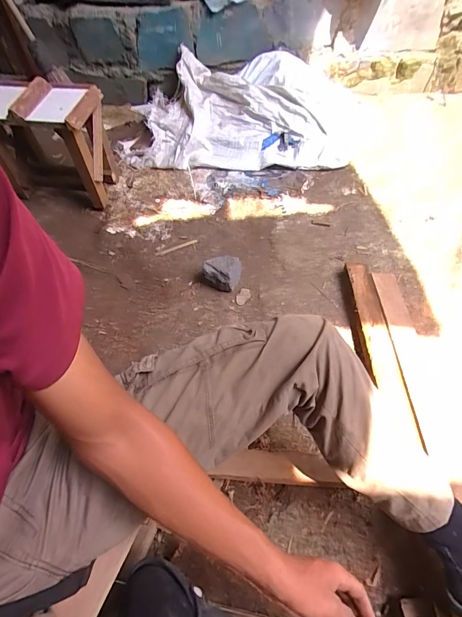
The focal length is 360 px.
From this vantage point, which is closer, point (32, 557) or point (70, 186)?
point (32, 557)

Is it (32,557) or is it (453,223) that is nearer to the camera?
(32,557)

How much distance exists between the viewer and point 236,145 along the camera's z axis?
4.348 ft

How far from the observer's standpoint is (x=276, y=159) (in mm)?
1302

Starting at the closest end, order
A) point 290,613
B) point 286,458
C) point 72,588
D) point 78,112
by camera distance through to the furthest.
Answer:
point 72,588
point 290,613
point 286,458
point 78,112

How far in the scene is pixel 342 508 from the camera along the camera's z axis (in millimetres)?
711

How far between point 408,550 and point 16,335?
75.3 cm

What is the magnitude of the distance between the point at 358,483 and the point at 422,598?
0.277 metres

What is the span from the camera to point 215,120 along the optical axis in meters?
1.349

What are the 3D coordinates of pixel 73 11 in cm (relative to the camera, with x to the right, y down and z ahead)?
(-61.7, -116.0, 141.1)

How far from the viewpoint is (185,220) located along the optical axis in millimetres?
1188

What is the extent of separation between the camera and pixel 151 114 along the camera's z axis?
4.471 ft

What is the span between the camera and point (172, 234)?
3.802ft

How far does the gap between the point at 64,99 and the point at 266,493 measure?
1.201 meters

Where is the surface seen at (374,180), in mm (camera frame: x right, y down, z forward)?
(481, -430, 1214)

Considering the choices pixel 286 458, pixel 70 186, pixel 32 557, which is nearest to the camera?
pixel 32 557

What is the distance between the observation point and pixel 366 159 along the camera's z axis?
1.237 m

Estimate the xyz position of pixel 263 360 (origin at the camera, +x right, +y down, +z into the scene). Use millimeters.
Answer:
(44, 70, 486)

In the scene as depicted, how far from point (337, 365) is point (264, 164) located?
997 millimetres

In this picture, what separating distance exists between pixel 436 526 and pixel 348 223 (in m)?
0.814

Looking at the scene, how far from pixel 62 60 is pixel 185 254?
115.3cm

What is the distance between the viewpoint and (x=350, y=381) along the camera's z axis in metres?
0.518
